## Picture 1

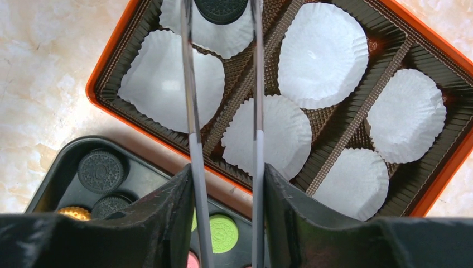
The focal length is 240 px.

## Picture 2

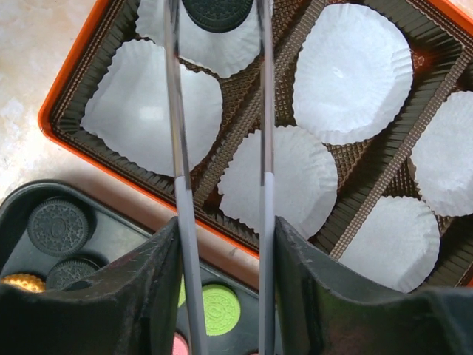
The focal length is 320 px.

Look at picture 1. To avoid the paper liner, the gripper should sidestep left.
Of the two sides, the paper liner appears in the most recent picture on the right.
